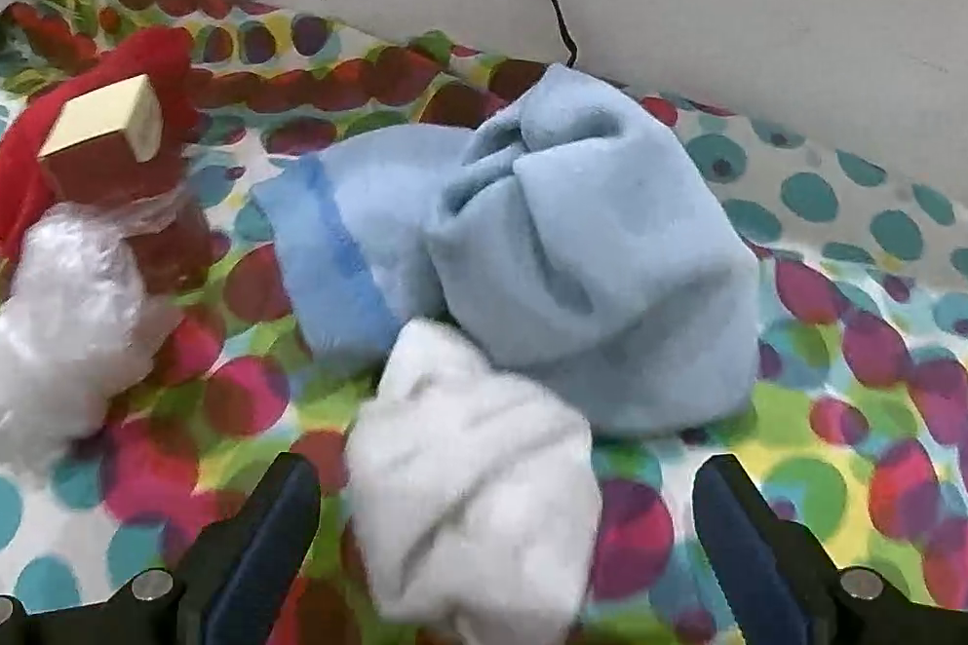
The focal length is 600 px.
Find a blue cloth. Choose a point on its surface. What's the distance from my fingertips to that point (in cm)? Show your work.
Where the fingertips would meet: pixel (511, 470), depth ≈ 12.9 cm
Blue cloth: pixel (586, 255), depth ≈ 10.0 cm
Ahead = object depth - fingertip depth = 10.0 - 12.9 = -2.9 cm
Right of the fingertips ≈ 1.2 cm
Down from the fingertips ≈ -4.5 cm
Total distance = sqrt(ahead^2 + right^2 + down^2) = sqrt((-2.9)^2 + 1.2^2 + (-4.5)^2) = 5.5 cm
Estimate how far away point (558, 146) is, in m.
0.106
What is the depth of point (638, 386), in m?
0.121
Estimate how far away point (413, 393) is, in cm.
11.3
